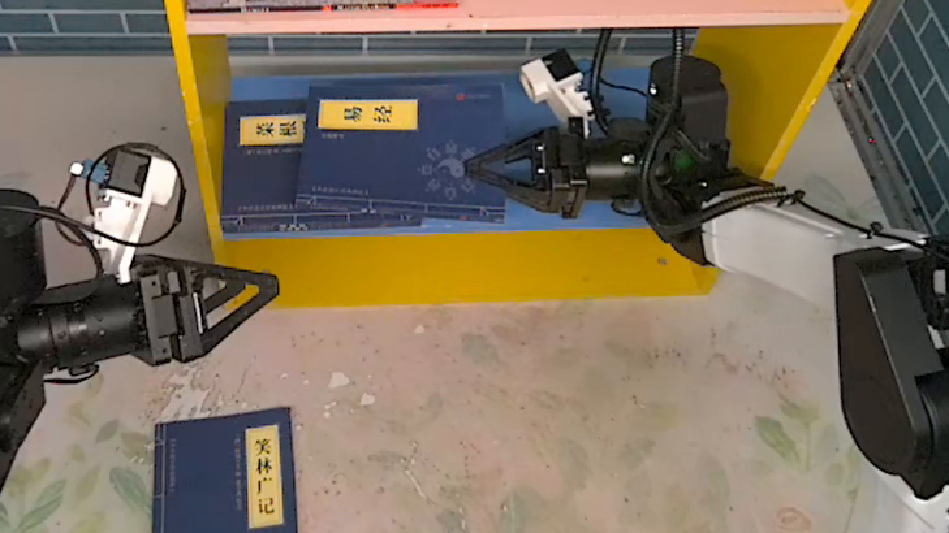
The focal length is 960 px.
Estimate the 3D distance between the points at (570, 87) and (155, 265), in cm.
42.5
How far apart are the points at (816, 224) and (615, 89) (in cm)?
30.0
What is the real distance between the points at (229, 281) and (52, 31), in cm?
72.4
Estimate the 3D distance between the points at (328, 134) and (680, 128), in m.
0.311
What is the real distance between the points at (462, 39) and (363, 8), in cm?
61.3
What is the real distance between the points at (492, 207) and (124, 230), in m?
0.339
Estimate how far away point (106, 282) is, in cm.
65.6
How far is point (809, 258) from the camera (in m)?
0.623
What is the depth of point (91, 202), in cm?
66.6
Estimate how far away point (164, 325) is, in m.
0.632
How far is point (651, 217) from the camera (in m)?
0.774
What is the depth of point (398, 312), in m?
1.016
